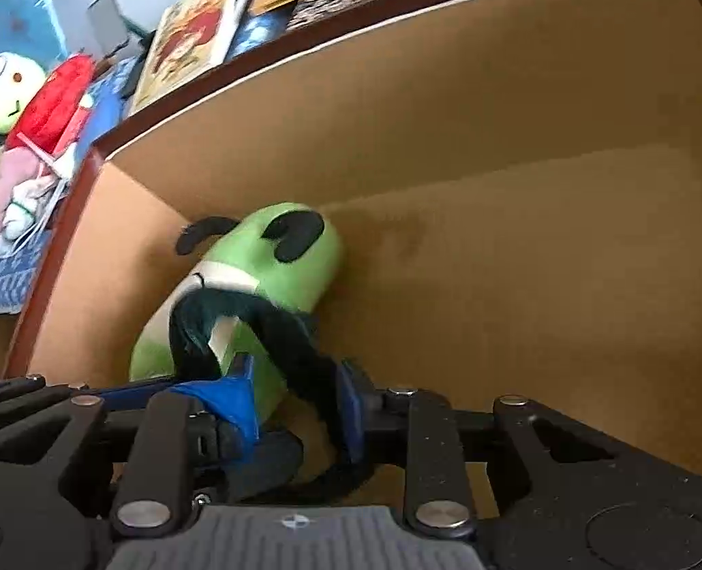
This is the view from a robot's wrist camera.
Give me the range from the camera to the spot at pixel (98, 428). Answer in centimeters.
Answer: Roughly 7.8 centimeters from the viewpoint.
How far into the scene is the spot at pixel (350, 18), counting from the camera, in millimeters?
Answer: Close to 202 millimeters.
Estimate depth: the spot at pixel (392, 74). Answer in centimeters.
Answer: The depth is 22.0 centimeters.
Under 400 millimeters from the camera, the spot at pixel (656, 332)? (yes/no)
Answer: Yes.
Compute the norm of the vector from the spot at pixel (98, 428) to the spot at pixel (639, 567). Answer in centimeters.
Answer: Around 8.5 centimeters, point to point.
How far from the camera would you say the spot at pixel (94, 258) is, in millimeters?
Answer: Estimated at 272 millimeters.
